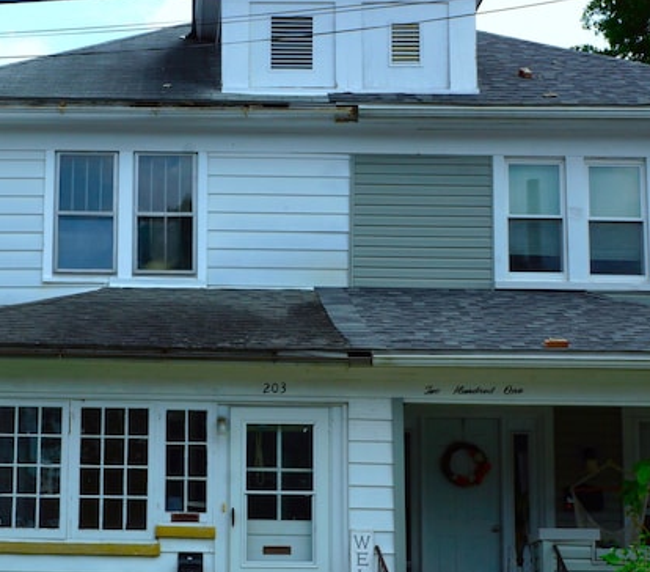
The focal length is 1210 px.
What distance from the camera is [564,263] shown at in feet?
44.1

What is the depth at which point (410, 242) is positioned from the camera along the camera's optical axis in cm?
1333

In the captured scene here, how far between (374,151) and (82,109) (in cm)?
319

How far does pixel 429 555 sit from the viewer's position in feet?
42.0

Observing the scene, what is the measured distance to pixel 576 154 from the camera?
13.6 m

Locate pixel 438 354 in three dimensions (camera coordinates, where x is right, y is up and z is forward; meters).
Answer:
(1.01, -0.60, 10.71)

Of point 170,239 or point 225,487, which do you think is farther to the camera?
point 170,239

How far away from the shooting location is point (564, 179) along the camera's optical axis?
1358cm

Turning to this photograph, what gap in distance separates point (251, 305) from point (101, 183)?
7.60 feet

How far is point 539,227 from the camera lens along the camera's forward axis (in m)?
13.5

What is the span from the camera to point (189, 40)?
16.2m

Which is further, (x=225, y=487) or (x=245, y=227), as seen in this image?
(x=245, y=227)

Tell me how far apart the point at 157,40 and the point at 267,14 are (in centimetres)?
253

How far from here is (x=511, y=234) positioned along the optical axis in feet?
44.2

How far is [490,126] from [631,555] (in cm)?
489

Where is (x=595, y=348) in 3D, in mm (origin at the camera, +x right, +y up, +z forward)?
(2418, -555, 10862)

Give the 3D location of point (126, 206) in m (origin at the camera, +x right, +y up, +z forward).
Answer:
(-2.15, 0.86, 13.15)

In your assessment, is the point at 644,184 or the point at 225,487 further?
the point at 644,184

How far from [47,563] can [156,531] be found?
100cm

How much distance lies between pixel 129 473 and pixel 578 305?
5.02 metres

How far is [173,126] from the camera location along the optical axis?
13.2 meters
